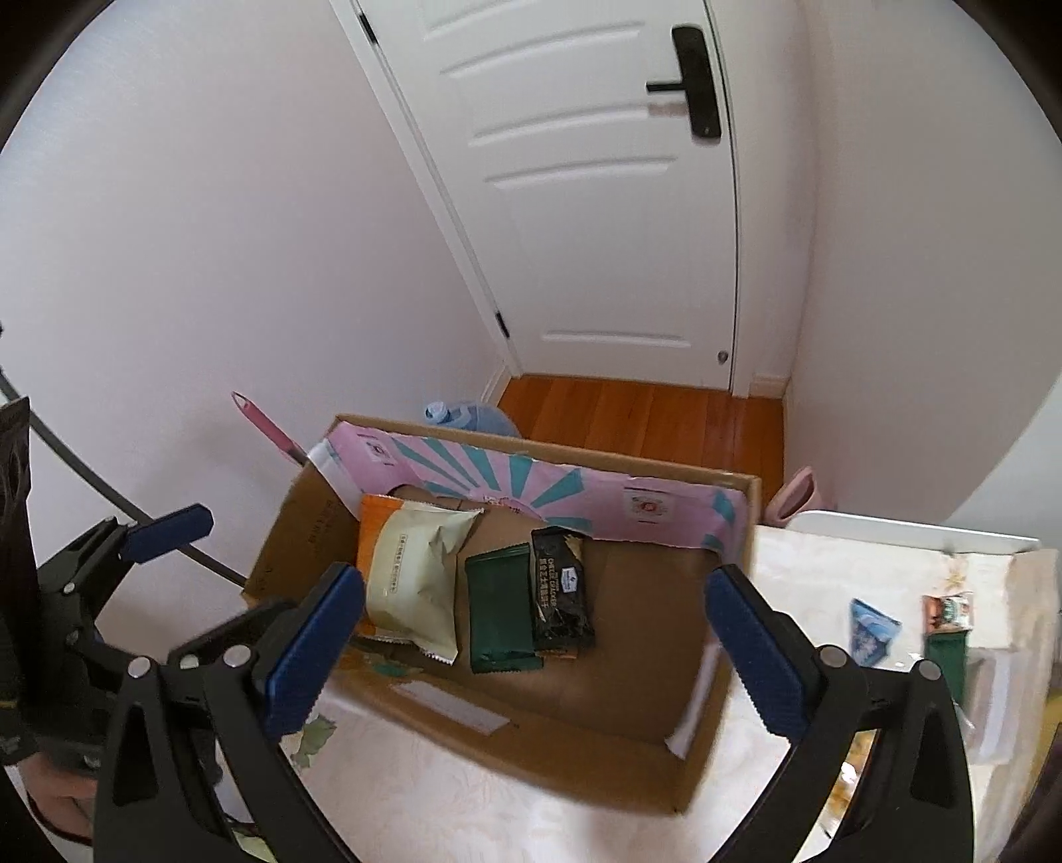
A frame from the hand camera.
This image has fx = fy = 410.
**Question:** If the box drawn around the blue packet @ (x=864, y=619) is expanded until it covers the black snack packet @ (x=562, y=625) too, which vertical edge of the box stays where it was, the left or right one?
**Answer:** right

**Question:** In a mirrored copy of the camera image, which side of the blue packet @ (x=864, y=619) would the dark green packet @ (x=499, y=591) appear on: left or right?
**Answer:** right

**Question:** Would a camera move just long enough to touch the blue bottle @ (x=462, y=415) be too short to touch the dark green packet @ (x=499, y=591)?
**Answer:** no

